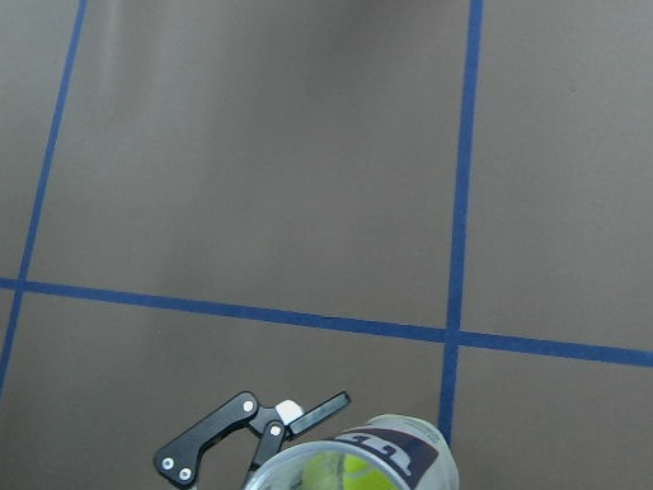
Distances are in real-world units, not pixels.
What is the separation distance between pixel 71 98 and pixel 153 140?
0.113 m

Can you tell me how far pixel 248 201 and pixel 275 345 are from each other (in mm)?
123

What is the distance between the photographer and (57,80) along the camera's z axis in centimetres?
58.4

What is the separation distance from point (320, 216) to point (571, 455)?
24.3 cm

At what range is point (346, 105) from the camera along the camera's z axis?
48.1 centimetres

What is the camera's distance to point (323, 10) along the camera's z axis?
50.4cm

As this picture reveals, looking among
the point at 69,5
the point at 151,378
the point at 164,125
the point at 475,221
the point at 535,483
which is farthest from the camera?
the point at 69,5

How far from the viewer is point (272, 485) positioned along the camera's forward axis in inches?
10.89

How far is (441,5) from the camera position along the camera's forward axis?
47.1 cm

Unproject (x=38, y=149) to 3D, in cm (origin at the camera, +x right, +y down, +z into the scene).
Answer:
(-28.7, -9.6, 57.5)

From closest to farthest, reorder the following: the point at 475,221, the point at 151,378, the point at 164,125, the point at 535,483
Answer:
1. the point at 535,483
2. the point at 475,221
3. the point at 151,378
4. the point at 164,125

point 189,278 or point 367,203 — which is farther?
point 189,278

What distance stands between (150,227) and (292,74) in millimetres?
185

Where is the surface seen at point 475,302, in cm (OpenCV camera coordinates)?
(10.7, 4.1, 42.3)

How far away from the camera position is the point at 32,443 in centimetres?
51.5

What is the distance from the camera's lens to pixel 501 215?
42.8cm

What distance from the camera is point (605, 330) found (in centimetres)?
39.5

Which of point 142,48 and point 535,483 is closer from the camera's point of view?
point 535,483

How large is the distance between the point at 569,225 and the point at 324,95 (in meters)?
0.218

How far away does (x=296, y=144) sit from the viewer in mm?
489

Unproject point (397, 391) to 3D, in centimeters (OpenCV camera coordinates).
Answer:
(5.1, 10.6, 42.8)

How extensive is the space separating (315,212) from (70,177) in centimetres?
25.5
